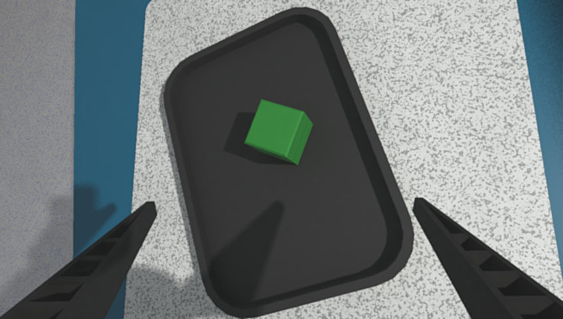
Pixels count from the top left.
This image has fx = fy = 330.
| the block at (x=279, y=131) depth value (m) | 0.198 |
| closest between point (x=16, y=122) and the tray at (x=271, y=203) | tray at (x=271, y=203) |
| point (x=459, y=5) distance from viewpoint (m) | 0.212 |
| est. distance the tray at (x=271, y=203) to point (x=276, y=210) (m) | 0.006 |
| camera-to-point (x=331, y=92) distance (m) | 0.224 |
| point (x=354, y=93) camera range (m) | 0.209 |
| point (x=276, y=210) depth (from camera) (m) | 0.221 |
